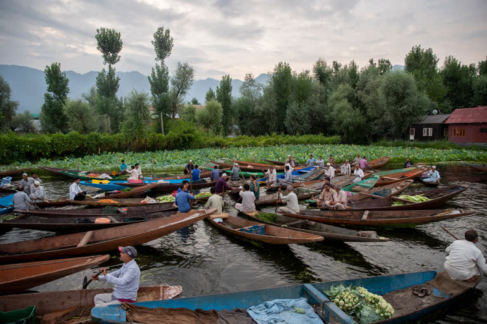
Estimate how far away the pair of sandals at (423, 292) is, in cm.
555.9
